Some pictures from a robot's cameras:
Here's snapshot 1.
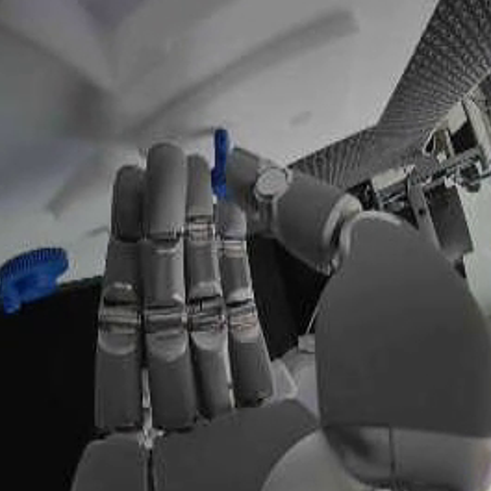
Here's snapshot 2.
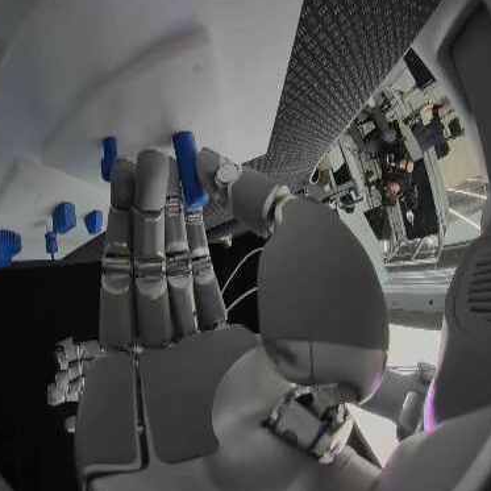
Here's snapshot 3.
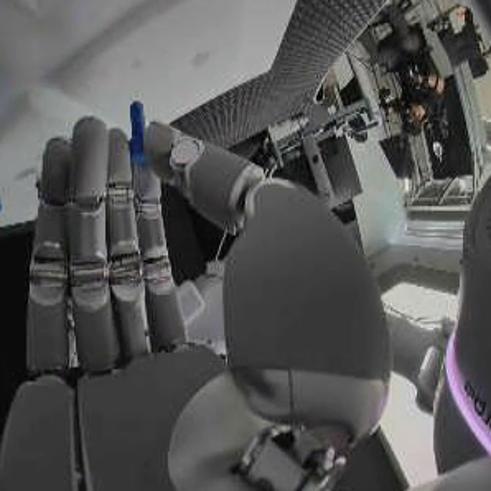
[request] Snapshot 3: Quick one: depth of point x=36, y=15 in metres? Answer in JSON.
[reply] {"result_m": 0.040}
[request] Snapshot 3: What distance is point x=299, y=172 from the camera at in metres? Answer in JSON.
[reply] {"result_m": 1.301}
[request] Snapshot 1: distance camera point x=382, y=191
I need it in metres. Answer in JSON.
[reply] {"result_m": 1.099}
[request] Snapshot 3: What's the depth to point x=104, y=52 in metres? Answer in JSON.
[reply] {"result_m": 0.084}
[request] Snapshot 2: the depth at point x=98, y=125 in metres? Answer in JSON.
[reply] {"result_m": 0.070}
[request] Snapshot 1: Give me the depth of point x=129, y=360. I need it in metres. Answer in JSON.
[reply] {"result_m": 0.081}
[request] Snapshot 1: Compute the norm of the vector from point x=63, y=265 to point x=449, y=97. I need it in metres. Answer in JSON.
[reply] {"result_m": 0.426}
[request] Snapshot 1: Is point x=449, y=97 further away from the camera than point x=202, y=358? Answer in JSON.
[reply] {"result": true}
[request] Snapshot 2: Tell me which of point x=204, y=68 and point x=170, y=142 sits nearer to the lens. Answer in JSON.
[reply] {"result": "point x=204, y=68"}
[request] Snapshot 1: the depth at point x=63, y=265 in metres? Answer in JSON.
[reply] {"result_m": 0.187}
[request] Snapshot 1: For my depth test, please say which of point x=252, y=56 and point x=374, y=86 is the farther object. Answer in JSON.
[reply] {"result": "point x=374, y=86"}
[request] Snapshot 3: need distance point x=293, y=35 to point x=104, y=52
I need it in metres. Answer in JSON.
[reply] {"result_m": 0.186}
